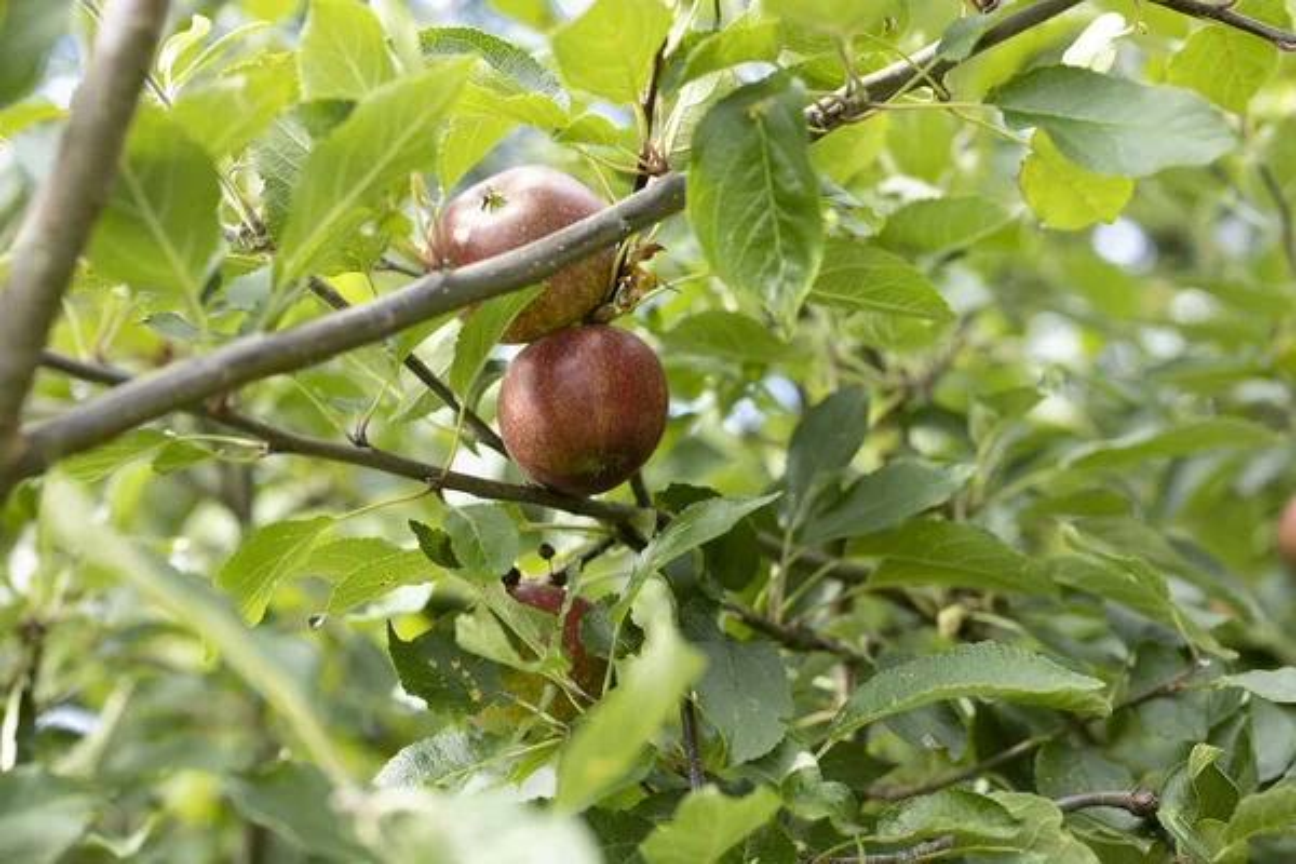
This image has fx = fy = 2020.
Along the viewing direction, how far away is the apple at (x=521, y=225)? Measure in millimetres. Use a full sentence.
The apple at (x=521, y=225) is at a depth of 808 millimetres.
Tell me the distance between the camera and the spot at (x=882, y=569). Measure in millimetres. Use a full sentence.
The spot at (x=882, y=569) has a depth from the camera of 960 millimetres.
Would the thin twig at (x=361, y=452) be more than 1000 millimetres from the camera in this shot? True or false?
False.
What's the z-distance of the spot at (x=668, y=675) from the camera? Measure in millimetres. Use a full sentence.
The spot at (x=668, y=675) has a depth from the camera of 594 millimetres.
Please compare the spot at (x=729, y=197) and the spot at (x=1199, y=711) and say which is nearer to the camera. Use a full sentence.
Between the spot at (x=729, y=197) and the spot at (x=1199, y=711), the lens is nearest to the spot at (x=729, y=197).
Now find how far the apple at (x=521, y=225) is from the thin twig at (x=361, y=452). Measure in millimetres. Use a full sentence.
The apple at (x=521, y=225) lies at a distance from the thin twig at (x=361, y=452) of about 116 millimetres.
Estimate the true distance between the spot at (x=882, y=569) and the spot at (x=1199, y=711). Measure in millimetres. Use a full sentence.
A straight line from the spot at (x=882, y=569) to the spot at (x=1199, y=711) would be 159 millimetres long.
